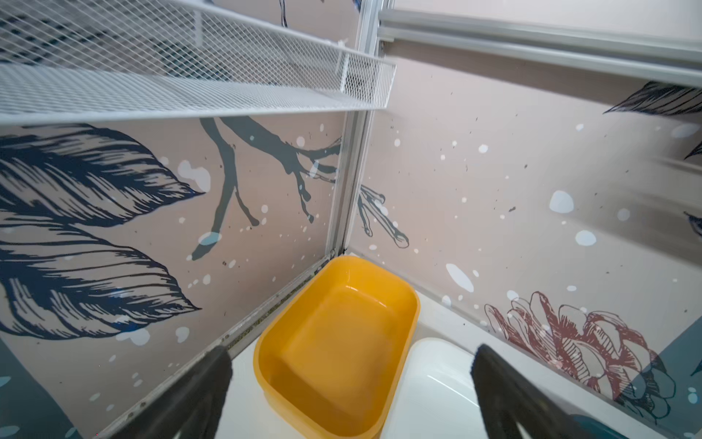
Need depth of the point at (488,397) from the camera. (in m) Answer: 0.083
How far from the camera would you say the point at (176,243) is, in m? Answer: 0.283
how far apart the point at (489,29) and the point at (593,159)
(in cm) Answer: 22.0
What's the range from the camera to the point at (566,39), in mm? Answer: 286
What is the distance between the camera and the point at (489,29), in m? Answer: 0.322
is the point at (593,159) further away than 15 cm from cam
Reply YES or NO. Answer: YES
